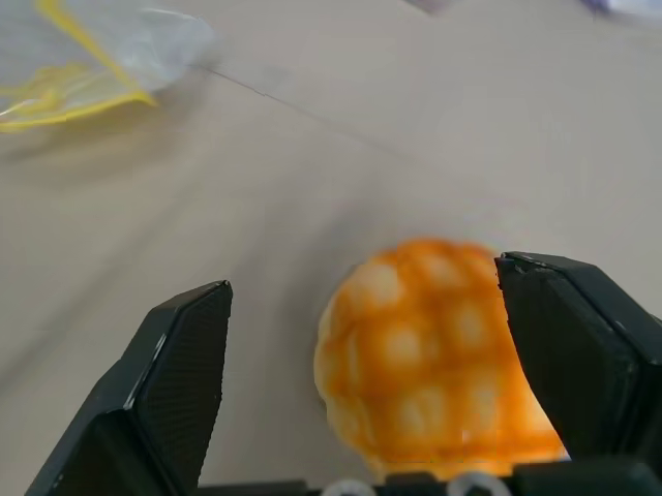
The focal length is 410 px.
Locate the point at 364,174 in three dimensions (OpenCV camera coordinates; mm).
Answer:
(20, -37, 207)

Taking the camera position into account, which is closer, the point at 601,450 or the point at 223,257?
the point at 601,450

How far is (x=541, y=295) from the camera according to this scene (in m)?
0.077

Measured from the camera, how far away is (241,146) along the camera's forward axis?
0.657 feet

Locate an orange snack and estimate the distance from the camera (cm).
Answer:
(434, 357), 10.8 cm

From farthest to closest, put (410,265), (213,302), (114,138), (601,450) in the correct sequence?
1. (114,138)
2. (410,265)
3. (213,302)
4. (601,450)

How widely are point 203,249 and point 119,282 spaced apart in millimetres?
33

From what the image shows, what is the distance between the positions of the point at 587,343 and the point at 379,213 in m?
0.135

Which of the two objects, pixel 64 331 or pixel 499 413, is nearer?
pixel 499 413

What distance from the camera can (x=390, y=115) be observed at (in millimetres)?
236

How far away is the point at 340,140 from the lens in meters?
0.216

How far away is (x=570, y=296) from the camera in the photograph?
70 mm

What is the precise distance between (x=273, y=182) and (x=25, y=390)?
0.403 ft

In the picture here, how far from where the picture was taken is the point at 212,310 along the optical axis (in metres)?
0.090

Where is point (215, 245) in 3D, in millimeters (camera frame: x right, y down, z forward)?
(-45, -1, 169)

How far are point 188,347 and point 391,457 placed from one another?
6.3 centimetres

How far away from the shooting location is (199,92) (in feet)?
0.692

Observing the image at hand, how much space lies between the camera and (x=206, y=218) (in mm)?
175
